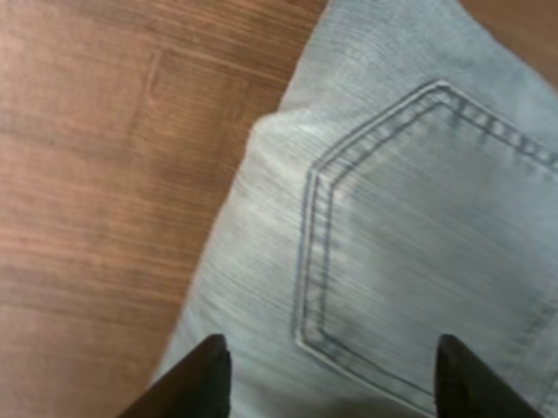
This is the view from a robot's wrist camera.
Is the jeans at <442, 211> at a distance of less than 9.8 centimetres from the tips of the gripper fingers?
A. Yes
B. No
B. No
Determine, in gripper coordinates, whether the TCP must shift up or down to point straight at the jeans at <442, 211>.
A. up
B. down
B. down
